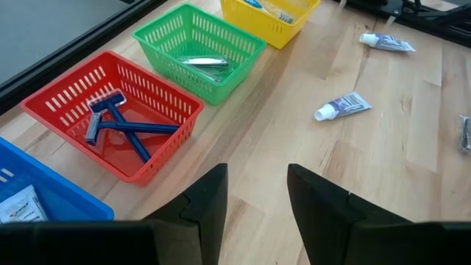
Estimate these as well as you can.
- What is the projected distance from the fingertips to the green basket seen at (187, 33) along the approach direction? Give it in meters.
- 0.327 m
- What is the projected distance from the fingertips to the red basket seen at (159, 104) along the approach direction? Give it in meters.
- 0.197 m
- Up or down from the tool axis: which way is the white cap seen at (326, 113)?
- down
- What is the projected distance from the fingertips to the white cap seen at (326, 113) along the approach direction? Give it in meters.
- 0.220 m
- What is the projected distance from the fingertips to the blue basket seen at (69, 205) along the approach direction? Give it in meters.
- 0.103 m
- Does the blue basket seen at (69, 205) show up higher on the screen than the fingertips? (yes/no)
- no
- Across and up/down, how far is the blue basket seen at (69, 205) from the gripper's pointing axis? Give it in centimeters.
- 18.1 cm left, 9.4 cm down
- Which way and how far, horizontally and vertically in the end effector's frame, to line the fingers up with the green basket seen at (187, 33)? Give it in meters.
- 0.094 m left, 0.078 m up
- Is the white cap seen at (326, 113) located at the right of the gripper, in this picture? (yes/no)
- yes
